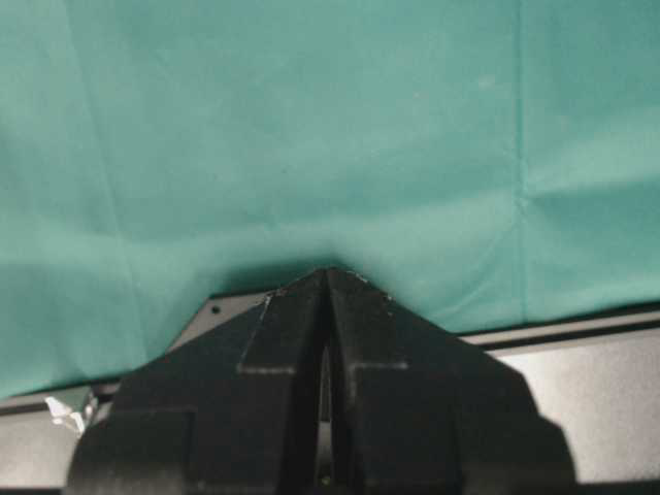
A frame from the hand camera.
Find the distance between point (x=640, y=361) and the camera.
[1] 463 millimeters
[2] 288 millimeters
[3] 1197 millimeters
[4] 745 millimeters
[1] 463 millimeters
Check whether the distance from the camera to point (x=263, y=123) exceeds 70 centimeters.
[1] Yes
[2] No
[2] No
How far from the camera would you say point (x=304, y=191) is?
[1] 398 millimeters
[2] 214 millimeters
[1] 398 millimeters
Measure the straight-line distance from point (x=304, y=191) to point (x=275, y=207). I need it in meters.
0.020 meters.
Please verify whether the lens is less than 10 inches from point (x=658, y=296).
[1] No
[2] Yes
[1] No
